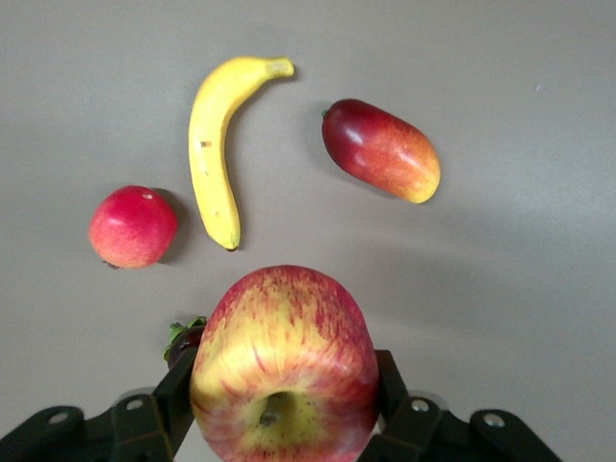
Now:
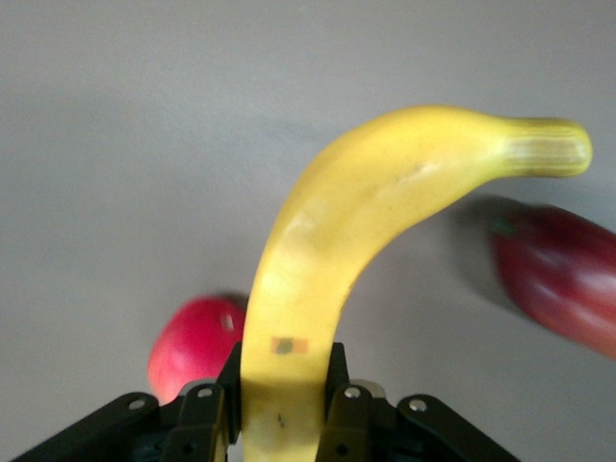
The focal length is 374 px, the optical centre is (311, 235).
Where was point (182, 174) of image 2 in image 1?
[109, 100]
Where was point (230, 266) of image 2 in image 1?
[151, 168]
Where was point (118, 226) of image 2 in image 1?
[59, 144]
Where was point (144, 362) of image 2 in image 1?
[87, 253]
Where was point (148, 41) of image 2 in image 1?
out of view
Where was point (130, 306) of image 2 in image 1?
[72, 209]
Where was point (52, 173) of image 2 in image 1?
out of view
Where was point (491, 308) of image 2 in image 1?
[333, 181]
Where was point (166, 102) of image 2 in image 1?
[93, 44]
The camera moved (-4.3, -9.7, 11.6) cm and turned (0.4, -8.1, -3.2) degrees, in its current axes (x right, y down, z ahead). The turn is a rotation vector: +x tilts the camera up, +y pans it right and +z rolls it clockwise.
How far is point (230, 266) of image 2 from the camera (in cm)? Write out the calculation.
Match in image 1: (151, 168)
Lens distortion: small
With the camera's turn undone = (151, 168) rotated by (-0.4, 8.1, 3.2) degrees = (214, 167)
Disparity in y = 167 - 266 = -99 px
Pixels from centre = 167 - 235 = -68 px
Depth = (focal length * move down - pixels from centre * move ahead) / disparity = (374 * (-9.7) - (-68) * 11.6) / (-99) = (-3627.8 - (-788.8)) / (-99) = -2839 / (-99) = 28.7 cm
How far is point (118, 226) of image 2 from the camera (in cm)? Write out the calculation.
Match in image 1: (59, 144)
Lens distortion: small
With the camera's turn undone = (59, 144) rotated by (-0.4, 8.1, 3.2) degrees = (135, 142)
Disparity in y = 142 - 226 = -84 px
Pixels from centre = 142 - 235 = -93 px
Depth = (focal length * move down - pixels from centre * move ahead) / disparity = (374 * (-9.7) - (-93) * 11.6) / (-84) = (-3627.8 - (-1078.8)) / (-84) = -2549 / (-84) = 30.3 cm
